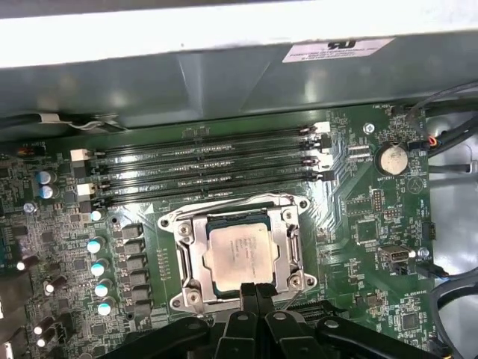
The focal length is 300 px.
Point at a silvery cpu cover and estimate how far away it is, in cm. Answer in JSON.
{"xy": [290, 241], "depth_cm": 20.0}
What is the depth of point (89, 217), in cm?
18.8
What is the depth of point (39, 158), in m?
0.185
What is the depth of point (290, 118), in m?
0.198
